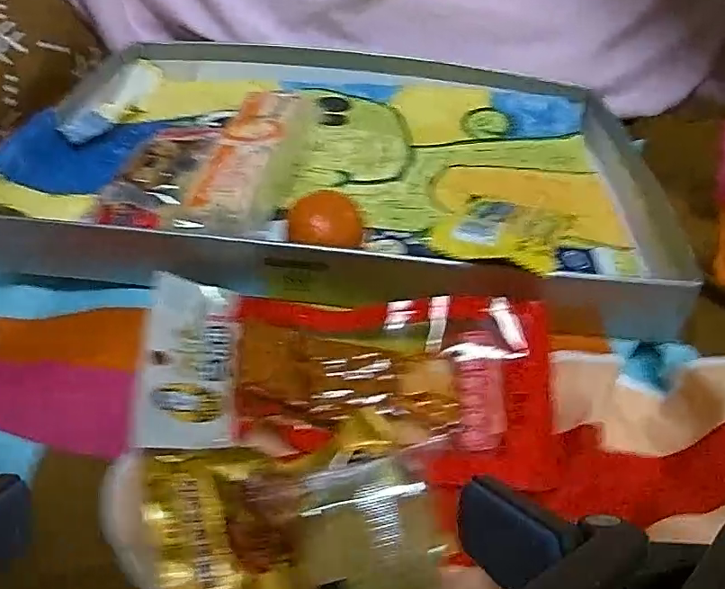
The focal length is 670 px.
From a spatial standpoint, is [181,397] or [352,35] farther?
[352,35]

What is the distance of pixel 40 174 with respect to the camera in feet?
1.11

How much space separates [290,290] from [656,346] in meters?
0.17

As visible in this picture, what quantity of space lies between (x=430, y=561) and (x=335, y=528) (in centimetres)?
3.3

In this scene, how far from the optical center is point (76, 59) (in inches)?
16.78

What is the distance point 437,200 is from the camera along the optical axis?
371mm

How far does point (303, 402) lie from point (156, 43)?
0.34 meters

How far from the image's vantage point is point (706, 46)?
461 millimetres

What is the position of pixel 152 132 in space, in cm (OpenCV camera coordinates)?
(-13.6, -10.9, 41.9)

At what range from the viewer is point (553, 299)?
279mm

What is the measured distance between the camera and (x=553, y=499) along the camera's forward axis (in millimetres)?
232

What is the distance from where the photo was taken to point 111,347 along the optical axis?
10.62 inches

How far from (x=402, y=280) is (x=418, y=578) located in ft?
0.41

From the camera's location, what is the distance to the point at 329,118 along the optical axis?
1.467 ft

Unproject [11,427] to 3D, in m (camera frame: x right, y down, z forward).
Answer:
(-0.137, 0.053, 0.234)

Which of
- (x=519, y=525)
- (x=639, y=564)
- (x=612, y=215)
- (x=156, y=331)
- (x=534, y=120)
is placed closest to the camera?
(x=639, y=564)

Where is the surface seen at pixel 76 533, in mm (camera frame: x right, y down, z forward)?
(-103, 88, 217)

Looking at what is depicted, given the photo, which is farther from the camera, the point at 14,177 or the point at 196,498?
the point at 14,177

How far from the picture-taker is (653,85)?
0.47 m

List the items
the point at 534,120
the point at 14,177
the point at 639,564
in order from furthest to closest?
the point at 534,120 → the point at 14,177 → the point at 639,564

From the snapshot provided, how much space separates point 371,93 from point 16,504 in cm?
42.0

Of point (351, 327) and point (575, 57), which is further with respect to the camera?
point (575, 57)

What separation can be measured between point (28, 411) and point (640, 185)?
34.1cm
